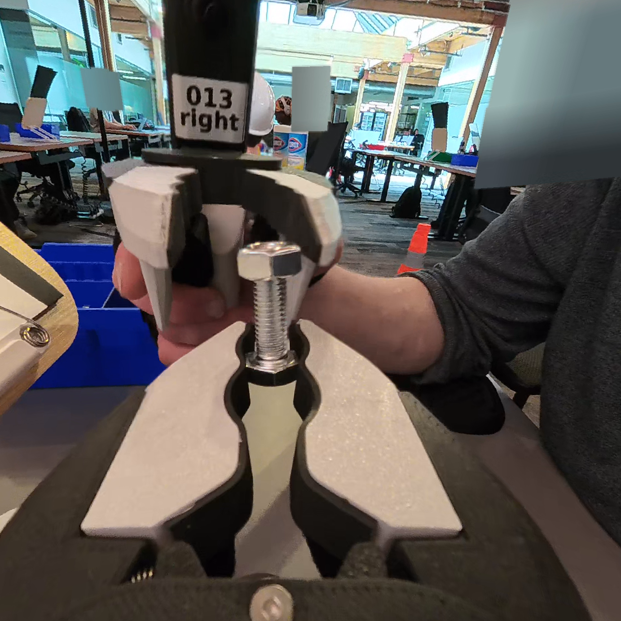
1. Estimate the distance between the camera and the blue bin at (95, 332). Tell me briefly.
About 336 millimeters.
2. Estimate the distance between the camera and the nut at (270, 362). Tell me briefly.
About 108 millimeters.
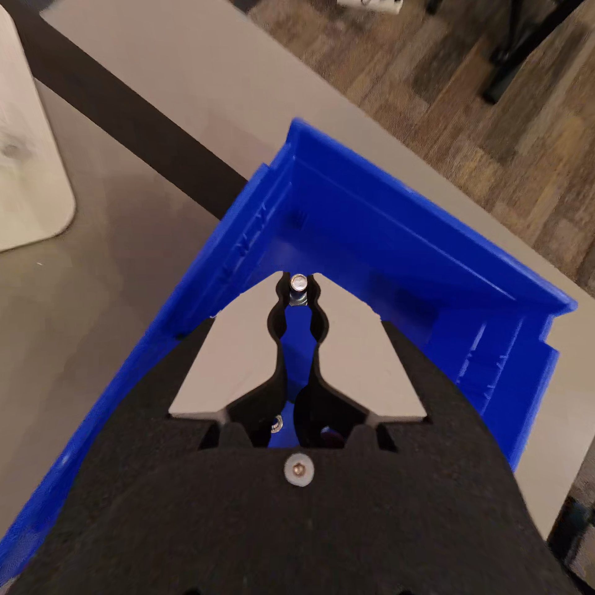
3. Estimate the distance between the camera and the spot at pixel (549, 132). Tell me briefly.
About 1197 millimeters.
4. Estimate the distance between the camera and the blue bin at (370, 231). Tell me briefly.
About 199 millimeters.
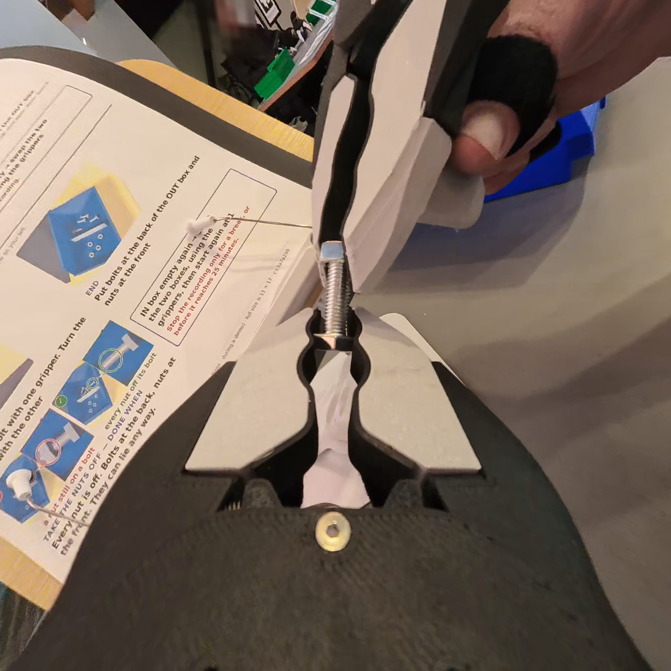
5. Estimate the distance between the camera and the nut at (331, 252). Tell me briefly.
About 109 millimeters.
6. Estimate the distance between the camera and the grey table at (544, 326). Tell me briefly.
About 235 millimeters.
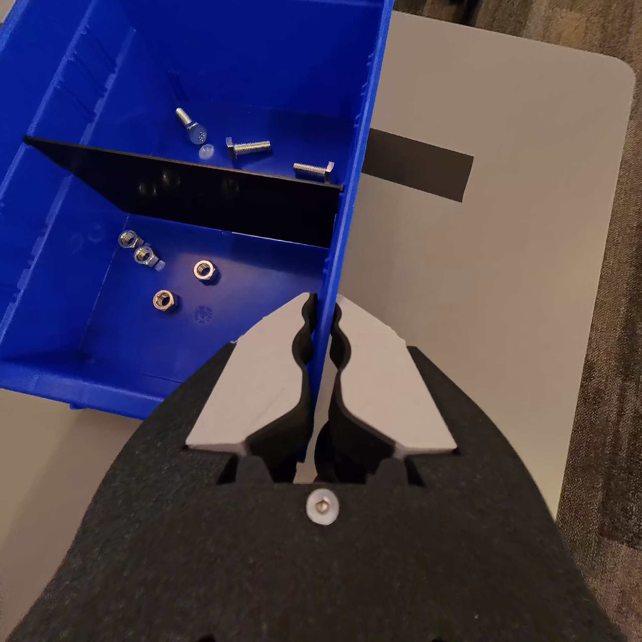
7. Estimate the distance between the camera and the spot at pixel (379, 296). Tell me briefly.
About 217 millimeters.
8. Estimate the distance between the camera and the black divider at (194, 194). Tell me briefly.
About 183 millimeters.
